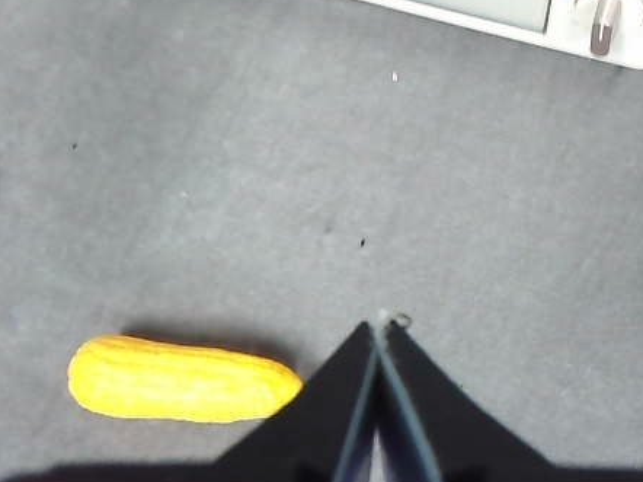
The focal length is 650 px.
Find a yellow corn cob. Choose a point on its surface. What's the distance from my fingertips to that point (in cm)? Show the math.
Where the fingertips would meet: pixel (380, 337), depth ~ 13.4 cm
Yellow corn cob: pixel (122, 376), depth ~ 36.2 cm
Forward = object depth - fingertip depth = 36.2 - 13.4 = 22.8 cm
Right of the fingertips ~ -14.2 cm
Down from the fingertips ~ 6.5 cm
Total distance = sqrt(forward**2 + right**2 + down**2) = sqrt(22.8**2 + (-14.2)**2 + 6.5**2) = 27.6 cm
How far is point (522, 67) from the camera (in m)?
0.428
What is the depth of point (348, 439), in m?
0.088
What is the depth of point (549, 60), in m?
0.427
